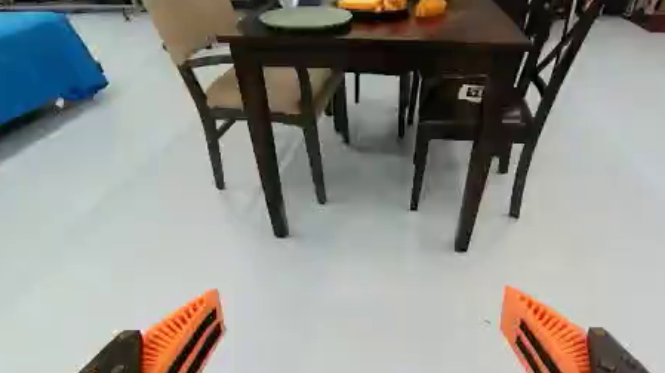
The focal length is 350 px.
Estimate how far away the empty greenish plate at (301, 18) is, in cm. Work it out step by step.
Actual span ≈ 24.0 cm
Endpoints: (259, 18), (351, 18)
Span in the image = 351 - 259 = 92 px
Depth = focal length * actual span / span in the image = 350 * 24.0 / 92 = 91.3 cm
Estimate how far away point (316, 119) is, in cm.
122.3
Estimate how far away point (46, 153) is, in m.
1.826
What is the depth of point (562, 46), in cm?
112.9
